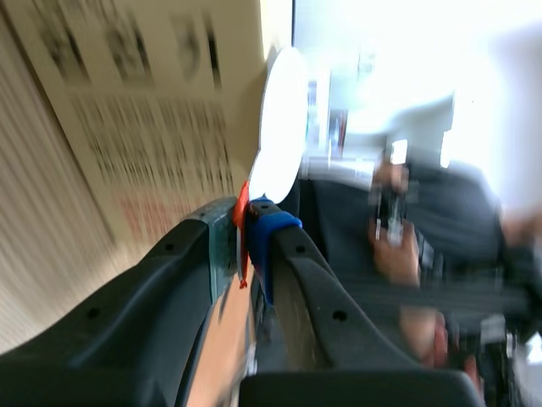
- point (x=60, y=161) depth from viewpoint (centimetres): 16
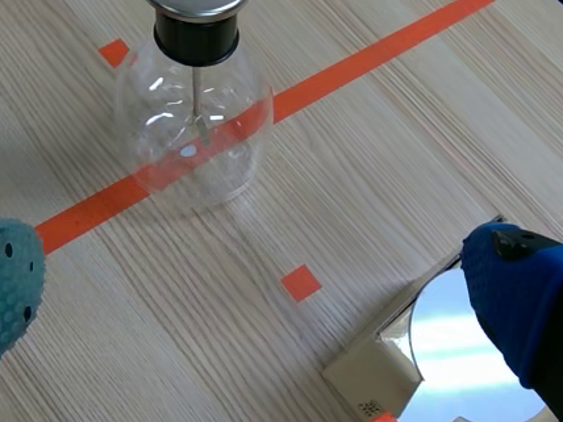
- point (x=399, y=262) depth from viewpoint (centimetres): 34
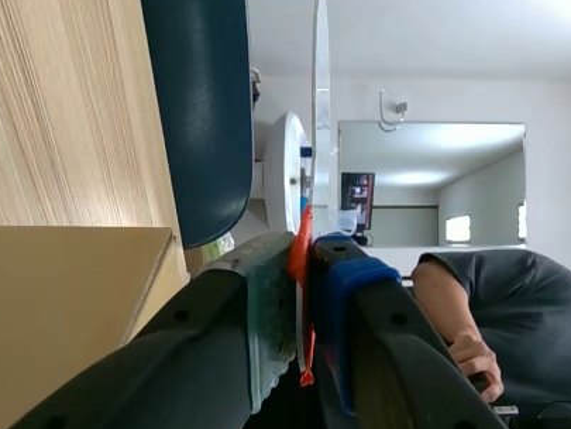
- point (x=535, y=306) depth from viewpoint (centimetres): 104
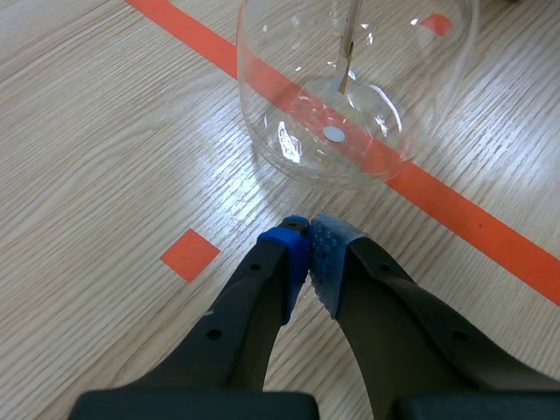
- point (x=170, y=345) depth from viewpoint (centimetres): 14
